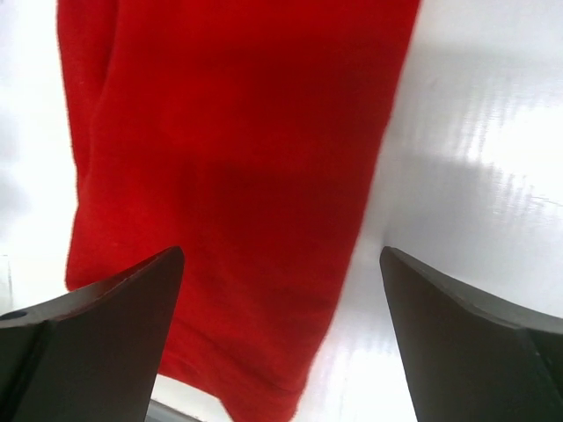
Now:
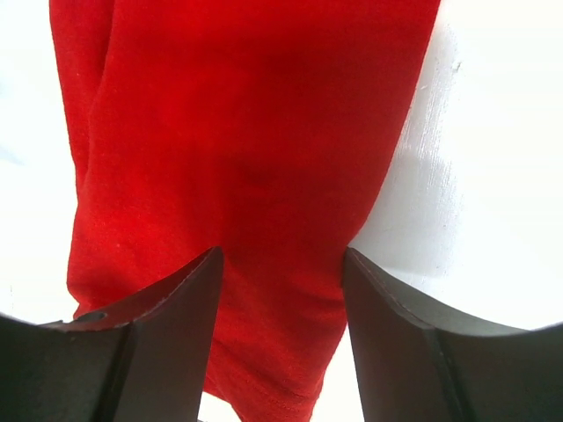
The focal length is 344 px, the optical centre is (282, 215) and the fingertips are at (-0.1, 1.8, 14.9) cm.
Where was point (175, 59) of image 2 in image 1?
[174, 71]
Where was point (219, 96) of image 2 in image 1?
[214, 106]
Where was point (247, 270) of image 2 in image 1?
[238, 270]
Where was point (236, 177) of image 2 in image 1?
[229, 182]
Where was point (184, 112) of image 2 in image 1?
[181, 121]
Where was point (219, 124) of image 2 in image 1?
[214, 132]
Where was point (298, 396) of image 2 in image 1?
[282, 390]
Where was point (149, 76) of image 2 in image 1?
[149, 86]
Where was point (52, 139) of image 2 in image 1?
[54, 143]
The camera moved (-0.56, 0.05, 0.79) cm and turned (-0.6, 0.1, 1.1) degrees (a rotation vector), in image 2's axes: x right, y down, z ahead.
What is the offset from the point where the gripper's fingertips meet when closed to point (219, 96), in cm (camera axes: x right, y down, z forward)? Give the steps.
Match in image 1: (214, 106)
Lens distortion: small
With the camera's turn undone = (214, 106) rotated by (0.6, -0.1, -1.1) degrees = (211, 103)
Shift in x = 211 - 219 = -8 px, too small to triangulate
Depth ≈ 14.5 cm
Right of the camera = (x - centre x) * depth / focal length = (219 - 282) * 14.5 / 344 = -2.7 cm
Down from the camera = (y - centre y) * depth / focal length = (96 - 215) * 14.5 / 344 = -5.0 cm
From the fingertips = (right, down, depth) - fingertips = (-2.7, -5.0, 14.5) - (-0.1, 1.8, 14.9) = (-2.6, -6.8, -0.4) cm
Would the fingertips close on that exact spot? no
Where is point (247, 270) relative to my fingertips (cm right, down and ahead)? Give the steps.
Match in image 1: (238, 270)
Lens distortion: small
With the camera's turn undone = (238, 270) rotated by (0.6, -0.1, -1.1) degrees = (238, 267)
Shift in x = 238 - 247 = -9 px, too small to triangulate
Depth ≈ 15.8 cm
Right of the camera = (x - centre x) * depth / focal length = (247 - 282) * 15.8 / 344 = -1.6 cm
Down from the camera = (y - centre y) * depth / focal length = (270 - 215) * 15.8 / 344 = 2.5 cm
From the fingertips = (right, down, depth) - fingertips = (-1.6, 2.5, 15.8) - (-0.1, 1.8, 14.9) = (-1.5, 0.7, 0.9) cm
Would the fingertips close on that exact spot? maybe
